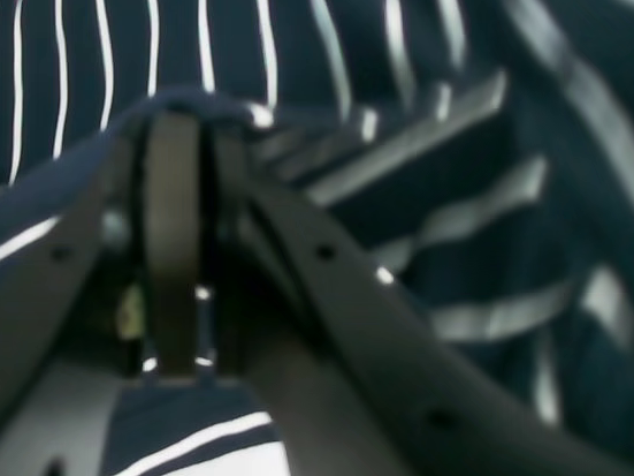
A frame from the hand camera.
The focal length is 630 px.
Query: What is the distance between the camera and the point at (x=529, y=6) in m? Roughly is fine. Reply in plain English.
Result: The depth of the point at (x=529, y=6) is 0.19 m.
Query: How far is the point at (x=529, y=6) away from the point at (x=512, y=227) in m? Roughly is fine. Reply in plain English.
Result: The vector from the point at (x=529, y=6) to the point at (x=512, y=227) has a length of 0.07 m.
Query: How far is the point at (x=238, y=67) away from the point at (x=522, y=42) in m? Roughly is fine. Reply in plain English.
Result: The point at (x=522, y=42) lies at a distance from the point at (x=238, y=67) of about 0.10 m.
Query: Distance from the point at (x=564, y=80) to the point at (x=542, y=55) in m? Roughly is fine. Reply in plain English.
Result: The point at (x=542, y=55) and the point at (x=564, y=80) are 0.01 m apart.
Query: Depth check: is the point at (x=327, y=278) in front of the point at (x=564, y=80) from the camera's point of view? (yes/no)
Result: yes
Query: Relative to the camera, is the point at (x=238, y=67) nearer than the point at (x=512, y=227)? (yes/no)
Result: no
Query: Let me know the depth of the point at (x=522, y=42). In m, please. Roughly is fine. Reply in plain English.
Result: Measured from the camera, the point at (x=522, y=42) is 0.19 m away.
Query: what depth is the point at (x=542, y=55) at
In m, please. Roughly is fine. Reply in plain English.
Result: The photo places the point at (x=542, y=55) at a depth of 0.19 m.
